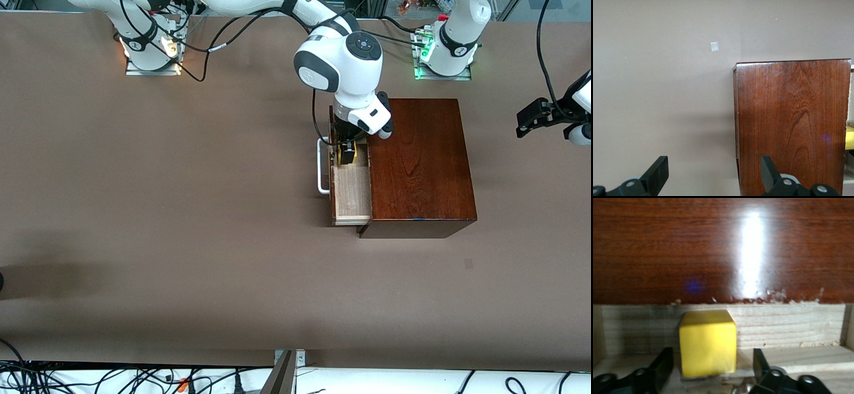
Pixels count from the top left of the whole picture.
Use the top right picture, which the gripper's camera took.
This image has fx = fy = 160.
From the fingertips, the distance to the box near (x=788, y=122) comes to 26.0 cm.
